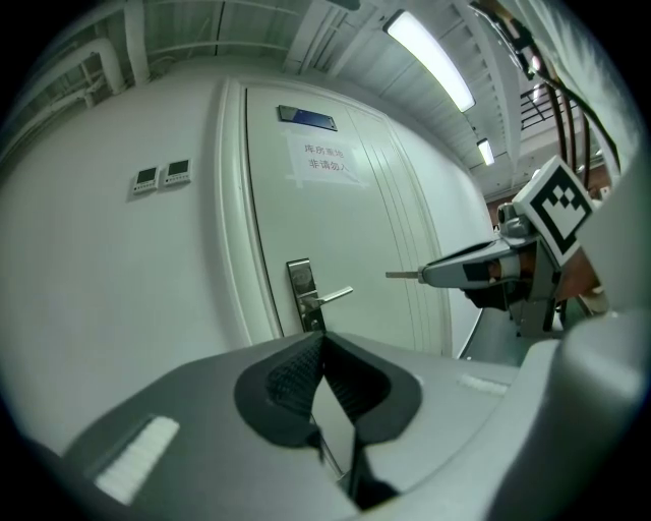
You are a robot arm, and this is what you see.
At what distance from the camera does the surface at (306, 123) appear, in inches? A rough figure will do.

~21 in

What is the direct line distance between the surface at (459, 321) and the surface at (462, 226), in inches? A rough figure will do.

~34 in

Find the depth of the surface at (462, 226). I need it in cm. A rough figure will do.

~115 cm

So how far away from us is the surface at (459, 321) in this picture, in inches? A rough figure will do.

~34 in

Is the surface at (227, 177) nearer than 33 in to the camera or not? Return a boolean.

True

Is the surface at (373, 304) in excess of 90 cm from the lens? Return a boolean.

False

